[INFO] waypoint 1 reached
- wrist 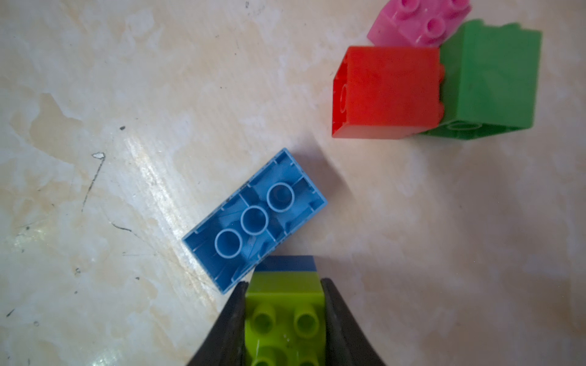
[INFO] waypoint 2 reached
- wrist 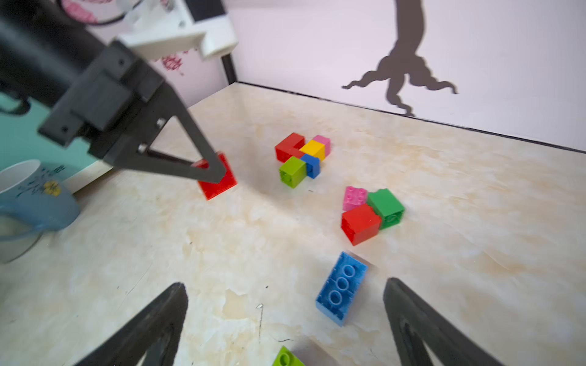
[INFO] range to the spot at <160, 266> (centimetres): 30
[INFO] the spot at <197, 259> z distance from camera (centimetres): 30
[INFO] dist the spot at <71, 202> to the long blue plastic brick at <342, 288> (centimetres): 49
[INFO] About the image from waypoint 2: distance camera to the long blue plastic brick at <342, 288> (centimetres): 23
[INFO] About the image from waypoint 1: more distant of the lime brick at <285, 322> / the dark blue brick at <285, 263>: dark blue brick
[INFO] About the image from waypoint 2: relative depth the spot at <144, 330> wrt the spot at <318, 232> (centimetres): -23
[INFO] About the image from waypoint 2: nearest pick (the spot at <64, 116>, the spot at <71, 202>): spot at <64, 116>
